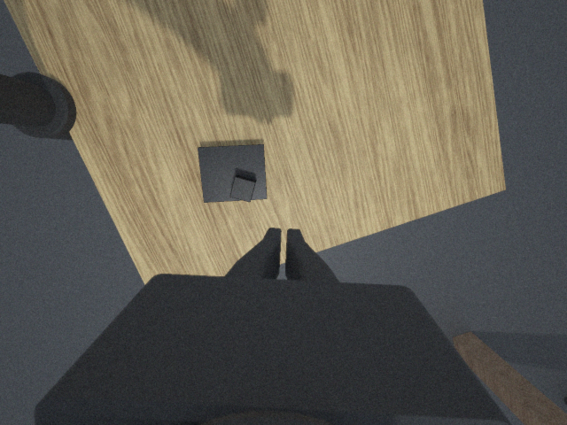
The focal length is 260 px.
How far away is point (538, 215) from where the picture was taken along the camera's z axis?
51.63 inches

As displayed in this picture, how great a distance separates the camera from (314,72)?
0.406 meters

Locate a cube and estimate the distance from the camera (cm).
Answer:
(243, 189), 38.1 cm

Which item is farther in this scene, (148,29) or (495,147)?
(495,147)

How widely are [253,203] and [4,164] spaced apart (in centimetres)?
131.1

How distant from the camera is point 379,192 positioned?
45.5 cm

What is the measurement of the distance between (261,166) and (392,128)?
0.747 ft

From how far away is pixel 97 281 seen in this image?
4.041 ft

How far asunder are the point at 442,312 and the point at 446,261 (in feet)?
0.955

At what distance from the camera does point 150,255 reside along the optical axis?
0.452 meters

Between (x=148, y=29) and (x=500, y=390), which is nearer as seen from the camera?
(x=148, y=29)

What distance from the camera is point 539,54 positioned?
1.144 metres

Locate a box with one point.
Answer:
(229,166)

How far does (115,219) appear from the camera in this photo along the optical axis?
0.434 m

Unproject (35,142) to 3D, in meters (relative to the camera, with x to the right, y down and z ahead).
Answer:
(-1.034, -0.290, 1.086)

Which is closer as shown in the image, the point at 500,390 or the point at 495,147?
the point at 495,147

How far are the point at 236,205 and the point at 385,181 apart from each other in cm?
26.1

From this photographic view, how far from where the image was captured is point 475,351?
131.2 cm

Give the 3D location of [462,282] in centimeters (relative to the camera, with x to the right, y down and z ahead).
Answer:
(93.7, 37.0, 136.6)
